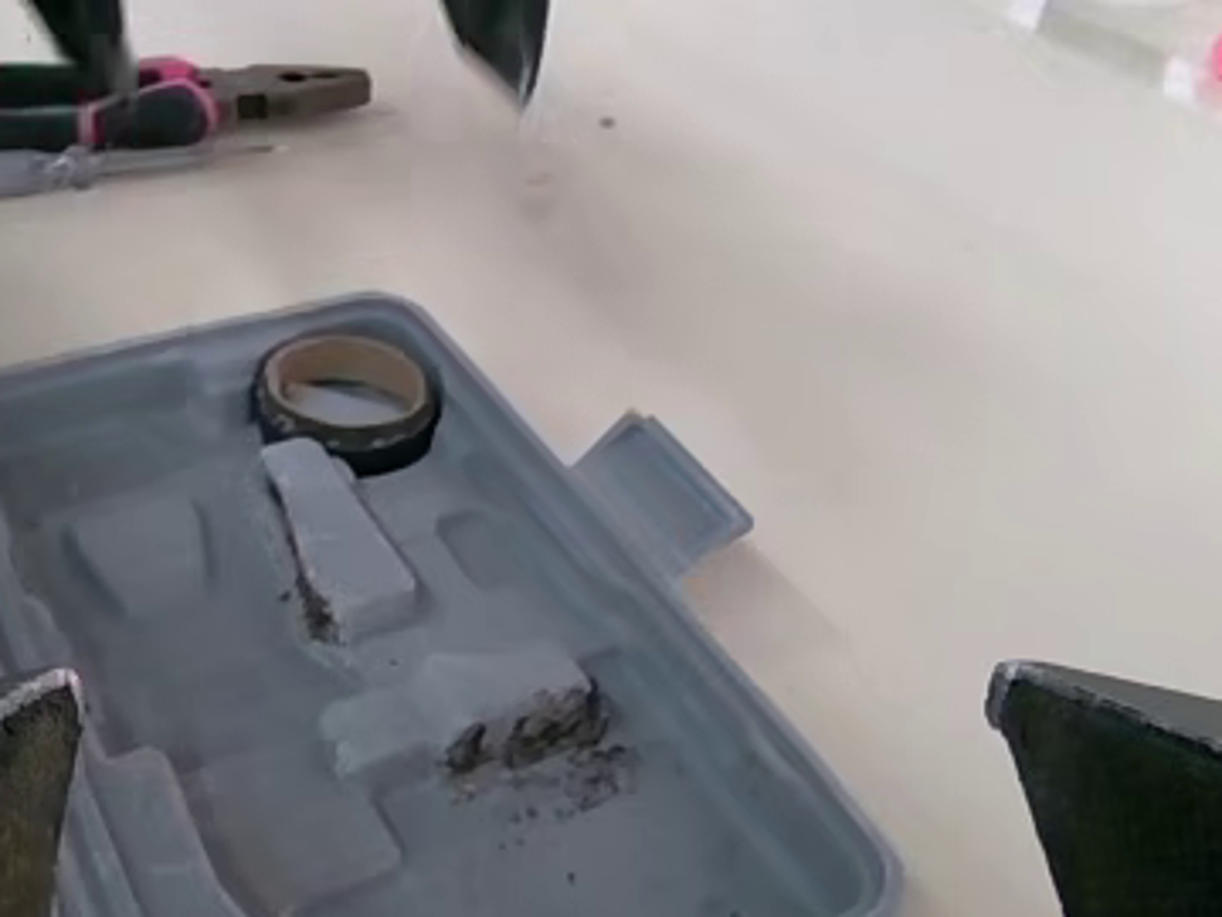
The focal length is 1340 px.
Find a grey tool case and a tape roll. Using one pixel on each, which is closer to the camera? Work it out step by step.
Grey tool case: pixel (446, 837), depth ≈ 23.1 cm
Tape roll: pixel (317, 361), depth ≈ 31.1 cm
Comparison: 23.1 < 31.1
Closer to the camera: grey tool case
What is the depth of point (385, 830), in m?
0.230
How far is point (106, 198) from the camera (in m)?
0.405
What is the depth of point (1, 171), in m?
0.394
